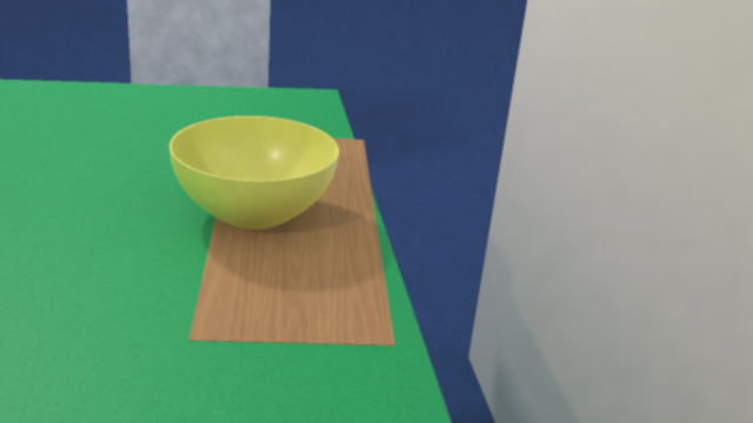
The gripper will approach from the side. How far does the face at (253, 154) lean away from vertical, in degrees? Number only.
32
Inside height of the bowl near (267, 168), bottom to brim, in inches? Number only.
3.7
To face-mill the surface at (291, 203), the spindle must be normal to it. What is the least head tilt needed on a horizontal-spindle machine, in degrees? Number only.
26
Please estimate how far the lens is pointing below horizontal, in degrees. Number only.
27
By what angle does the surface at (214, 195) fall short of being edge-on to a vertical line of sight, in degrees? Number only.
18
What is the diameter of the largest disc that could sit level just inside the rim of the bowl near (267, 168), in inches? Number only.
7.9
